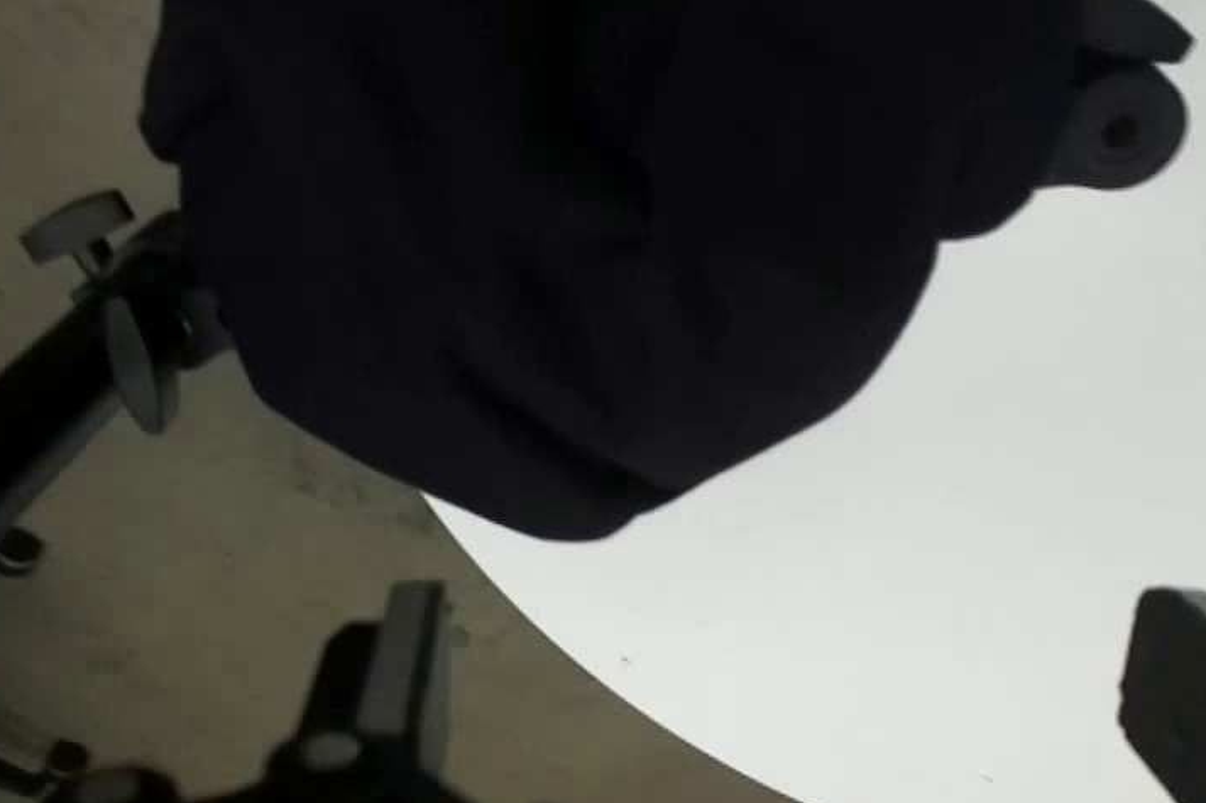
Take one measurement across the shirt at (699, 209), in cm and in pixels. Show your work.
Physical size ≈ 18.1 cm
Opposite edges: (181, 209), (1020, 209)
Size in the image = 1020 − 181 = 839 px
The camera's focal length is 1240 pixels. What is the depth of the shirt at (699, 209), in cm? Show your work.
Depth = focal length × physical size ÷ size in the image = 1240 × 18.1 ÷ 839 = 26.8 cm
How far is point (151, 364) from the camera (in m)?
0.307
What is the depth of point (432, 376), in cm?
27.6
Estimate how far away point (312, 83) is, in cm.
25.0
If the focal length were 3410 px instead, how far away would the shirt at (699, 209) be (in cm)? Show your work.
Depth = focal length × physical size ÷ size in the image = 3410 × 18.1 ÷ 839 = 73.6 cm
